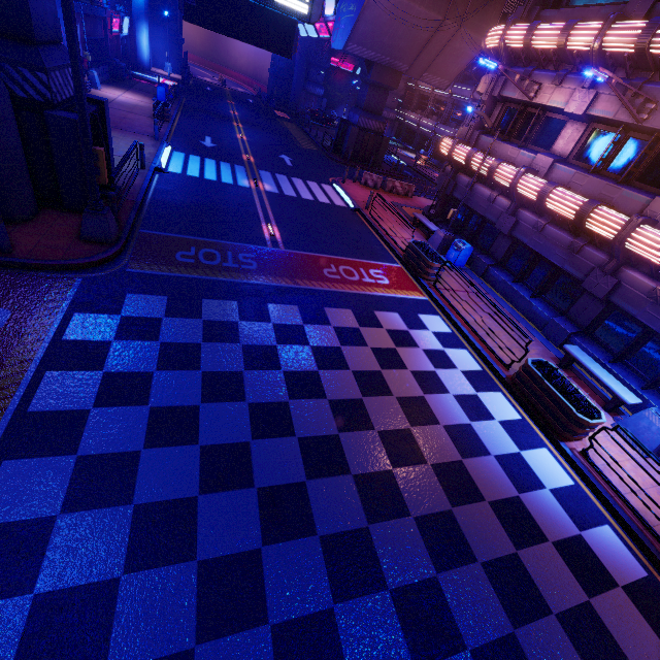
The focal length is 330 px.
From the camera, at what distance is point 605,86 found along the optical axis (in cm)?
1148

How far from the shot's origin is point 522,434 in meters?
8.55

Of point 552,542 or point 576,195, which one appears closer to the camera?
point 552,542

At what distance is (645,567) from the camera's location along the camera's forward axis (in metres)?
6.54

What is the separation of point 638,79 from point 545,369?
997 cm

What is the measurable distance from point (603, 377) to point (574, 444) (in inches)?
121

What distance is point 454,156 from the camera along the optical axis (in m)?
17.2

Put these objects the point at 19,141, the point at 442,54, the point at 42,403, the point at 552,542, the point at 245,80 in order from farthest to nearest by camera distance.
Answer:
the point at 245,80 > the point at 442,54 > the point at 19,141 > the point at 552,542 > the point at 42,403

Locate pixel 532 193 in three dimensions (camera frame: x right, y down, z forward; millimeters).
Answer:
(7988, -5386, 13008)

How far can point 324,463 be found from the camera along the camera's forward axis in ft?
20.9

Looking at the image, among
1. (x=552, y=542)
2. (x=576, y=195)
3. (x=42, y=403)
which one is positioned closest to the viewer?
(x=42, y=403)

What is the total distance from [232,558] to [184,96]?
4249cm

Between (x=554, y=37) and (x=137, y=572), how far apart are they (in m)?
19.7

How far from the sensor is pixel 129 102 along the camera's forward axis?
24.4m

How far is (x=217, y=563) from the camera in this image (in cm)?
470

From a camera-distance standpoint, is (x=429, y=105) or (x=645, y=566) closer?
(x=645, y=566)

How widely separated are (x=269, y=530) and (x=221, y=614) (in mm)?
1155

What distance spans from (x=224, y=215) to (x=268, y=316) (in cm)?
696

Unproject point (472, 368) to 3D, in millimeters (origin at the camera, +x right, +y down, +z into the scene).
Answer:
(4443, 1203, 10266)

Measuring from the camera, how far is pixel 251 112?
125 feet

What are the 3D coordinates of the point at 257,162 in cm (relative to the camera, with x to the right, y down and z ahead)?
(-486, -1120, 2206)

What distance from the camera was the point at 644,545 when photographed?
6.78m
